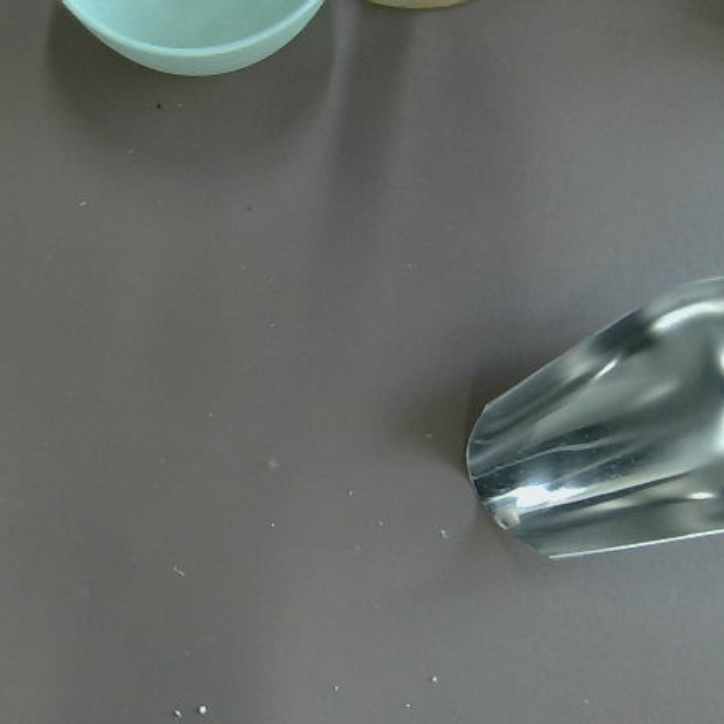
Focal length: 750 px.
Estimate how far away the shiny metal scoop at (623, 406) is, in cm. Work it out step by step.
Actual size ≈ 9.0 cm
Endpoints: (610, 328), (646, 542)
Apparent size = √((646 − 610)² + (542 − 328)²) = 217 px
Depth = focal length × actual size / apparent size = 750 × 9.0 / 217 = 31.1 cm
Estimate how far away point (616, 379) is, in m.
0.31
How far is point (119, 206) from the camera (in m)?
0.35
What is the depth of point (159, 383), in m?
0.34
